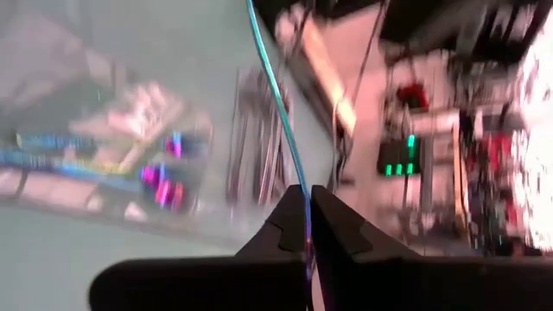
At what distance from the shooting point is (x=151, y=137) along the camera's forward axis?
1.029 ft

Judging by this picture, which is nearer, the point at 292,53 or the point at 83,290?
the point at 83,290

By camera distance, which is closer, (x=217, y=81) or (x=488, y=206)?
(x=217, y=81)

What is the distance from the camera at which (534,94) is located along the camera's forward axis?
341.8cm

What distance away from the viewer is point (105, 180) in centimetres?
27.1

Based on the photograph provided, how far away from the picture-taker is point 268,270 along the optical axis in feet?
0.114

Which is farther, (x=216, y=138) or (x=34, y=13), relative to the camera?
(x=216, y=138)

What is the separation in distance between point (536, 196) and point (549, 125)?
0.897 metres

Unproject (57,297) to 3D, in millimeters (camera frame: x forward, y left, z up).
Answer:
(234, 183, -119)

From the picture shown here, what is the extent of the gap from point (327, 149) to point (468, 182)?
348.8cm

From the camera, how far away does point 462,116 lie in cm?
373.5

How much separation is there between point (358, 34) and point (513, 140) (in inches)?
91.71

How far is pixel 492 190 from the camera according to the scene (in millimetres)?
3247

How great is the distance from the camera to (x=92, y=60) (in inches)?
10.74

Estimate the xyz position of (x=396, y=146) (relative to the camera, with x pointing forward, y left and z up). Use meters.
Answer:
(3.558, -1.534, 0.126)

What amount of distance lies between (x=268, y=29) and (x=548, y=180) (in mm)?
4115

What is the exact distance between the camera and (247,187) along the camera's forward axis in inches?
16.76
